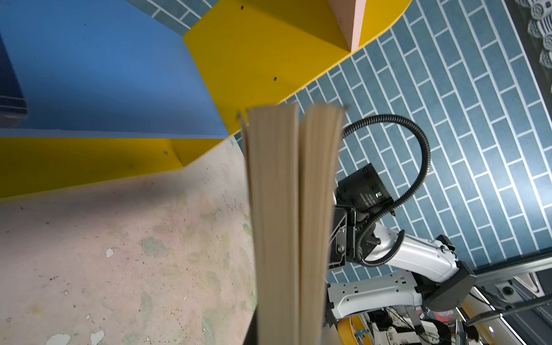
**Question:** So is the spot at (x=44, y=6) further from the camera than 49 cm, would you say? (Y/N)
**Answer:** N

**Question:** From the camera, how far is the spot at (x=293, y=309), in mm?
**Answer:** 55 mm

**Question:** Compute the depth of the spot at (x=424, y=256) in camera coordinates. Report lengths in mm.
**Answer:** 365 mm

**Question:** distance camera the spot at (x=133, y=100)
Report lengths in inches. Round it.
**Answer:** 10 in

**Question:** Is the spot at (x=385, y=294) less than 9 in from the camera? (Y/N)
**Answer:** N

